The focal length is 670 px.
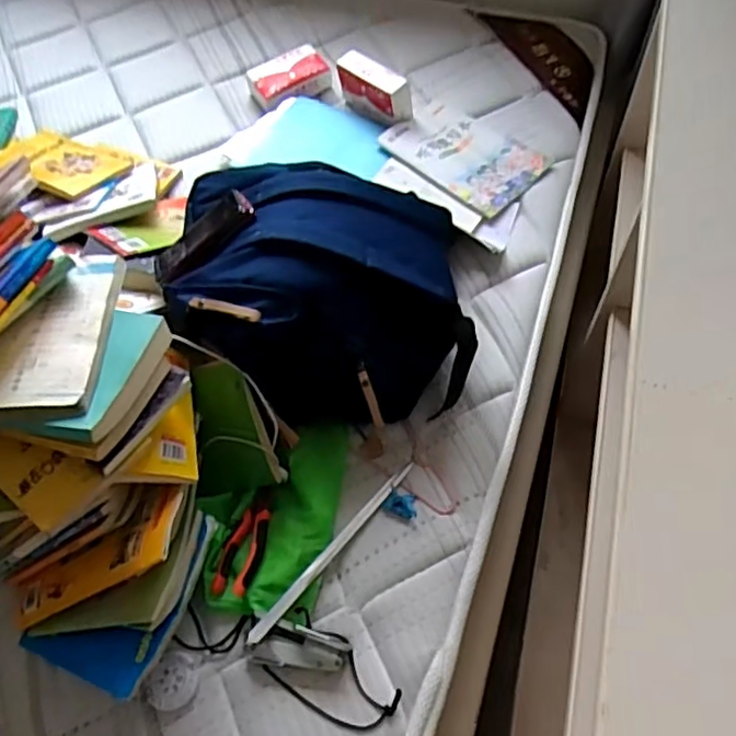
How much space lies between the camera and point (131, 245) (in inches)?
39.71

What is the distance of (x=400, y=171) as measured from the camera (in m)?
1.166

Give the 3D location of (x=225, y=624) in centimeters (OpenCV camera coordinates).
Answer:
(-17.5, 31.5, 82.2)

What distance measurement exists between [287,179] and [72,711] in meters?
0.734

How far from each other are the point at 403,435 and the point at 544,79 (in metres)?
0.794

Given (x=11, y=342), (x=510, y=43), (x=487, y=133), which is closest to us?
(x=11, y=342)

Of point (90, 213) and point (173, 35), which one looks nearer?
point (90, 213)

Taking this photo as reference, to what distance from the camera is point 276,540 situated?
2.781 ft

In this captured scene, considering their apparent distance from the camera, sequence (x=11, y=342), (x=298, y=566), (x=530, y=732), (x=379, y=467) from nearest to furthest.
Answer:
(x=11, y=342)
(x=298, y=566)
(x=379, y=467)
(x=530, y=732)

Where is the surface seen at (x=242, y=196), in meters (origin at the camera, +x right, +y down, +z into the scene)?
(-0.175, -0.239, 0.936)

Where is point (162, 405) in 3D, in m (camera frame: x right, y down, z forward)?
(-0.234, 0.043, 0.764)

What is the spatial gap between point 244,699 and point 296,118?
0.958 metres

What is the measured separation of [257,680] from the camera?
790 mm

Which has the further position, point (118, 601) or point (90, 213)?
point (90, 213)

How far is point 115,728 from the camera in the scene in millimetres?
772

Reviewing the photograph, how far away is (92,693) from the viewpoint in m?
0.790

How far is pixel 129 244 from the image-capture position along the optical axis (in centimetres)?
100.7

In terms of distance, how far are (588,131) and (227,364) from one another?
81.1 cm

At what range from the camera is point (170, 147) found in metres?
1.286

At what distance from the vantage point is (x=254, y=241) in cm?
85.0

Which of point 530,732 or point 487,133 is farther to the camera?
point 487,133

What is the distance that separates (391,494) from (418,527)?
0.056 metres

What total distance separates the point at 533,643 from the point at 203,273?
0.812 m
